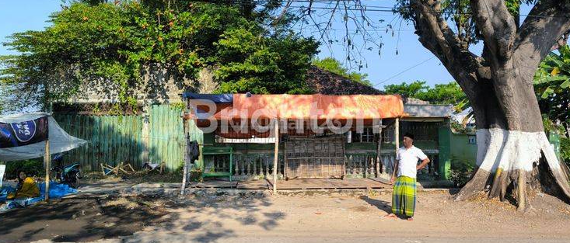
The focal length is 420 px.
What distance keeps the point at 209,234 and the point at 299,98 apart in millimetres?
4135

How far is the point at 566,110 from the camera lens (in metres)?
12.7

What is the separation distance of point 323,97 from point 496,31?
3760 mm

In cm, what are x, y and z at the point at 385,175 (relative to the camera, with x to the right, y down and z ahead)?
(270, 147, 1120)

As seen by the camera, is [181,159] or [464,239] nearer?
[464,239]

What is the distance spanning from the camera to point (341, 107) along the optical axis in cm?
952

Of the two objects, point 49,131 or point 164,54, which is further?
point 164,54

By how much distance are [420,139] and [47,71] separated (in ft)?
38.9

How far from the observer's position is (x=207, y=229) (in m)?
6.54

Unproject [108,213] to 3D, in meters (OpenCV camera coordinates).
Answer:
(-3.23, 1.69, 7.60)

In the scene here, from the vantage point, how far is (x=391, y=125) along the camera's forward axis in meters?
11.2

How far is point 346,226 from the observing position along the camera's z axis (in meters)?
6.69

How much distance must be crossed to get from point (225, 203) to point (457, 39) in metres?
5.94

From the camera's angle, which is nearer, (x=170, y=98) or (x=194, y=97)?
(x=194, y=97)

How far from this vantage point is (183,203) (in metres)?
8.57

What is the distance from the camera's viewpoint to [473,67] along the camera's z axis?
872cm

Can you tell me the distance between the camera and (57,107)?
13517 mm

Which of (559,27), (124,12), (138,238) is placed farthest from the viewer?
(124,12)

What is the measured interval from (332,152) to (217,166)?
3003mm

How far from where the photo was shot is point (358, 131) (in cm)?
1107

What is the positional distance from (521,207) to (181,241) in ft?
19.8

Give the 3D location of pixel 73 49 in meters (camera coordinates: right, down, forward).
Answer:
(-6.70, -2.29, 13.17)

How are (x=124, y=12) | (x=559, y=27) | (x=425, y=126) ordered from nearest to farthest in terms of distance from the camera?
(x=559, y=27) → (x=425, y=126) → (x=124, y=12)
